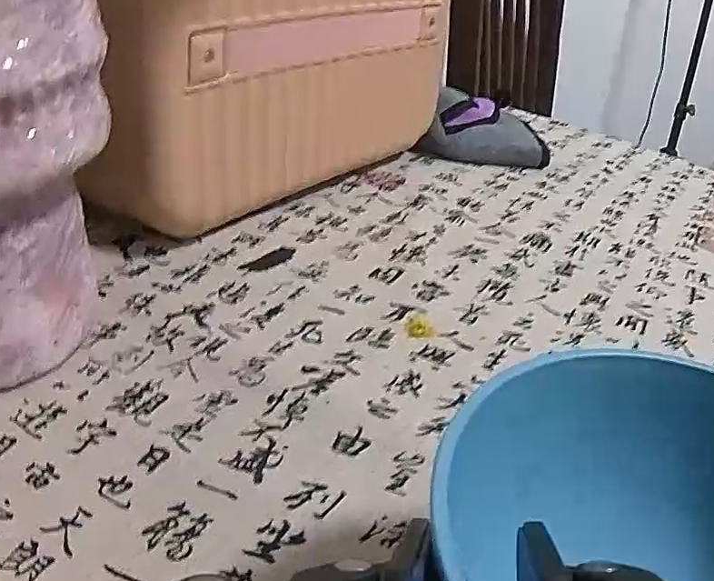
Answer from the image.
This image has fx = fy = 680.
Who's farther from the camera here, the surface at column 34, row 139 or the surface at column 281, row 85? the surface at column 281, row 85
Who's farther from the camera here, the surface at column 195, row 241 or the surface at column 418, row 0? the surface at column 418, row 0
Who's farther from the camera here, the surface at column 270, row 438 or the surface at column 429, row 135? the surface at column 429, row 135
Give me the range from the camera to the surface at column 465, row 120. (in centimeters) approx. 67.1 centimeters
